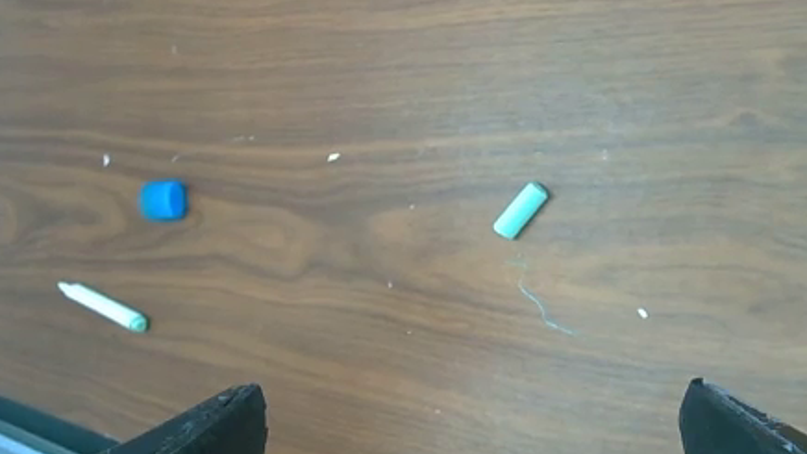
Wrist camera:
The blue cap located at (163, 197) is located 42.7 centimetres from the end effector's fingertips.
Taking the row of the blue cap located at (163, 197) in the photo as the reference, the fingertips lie below it.
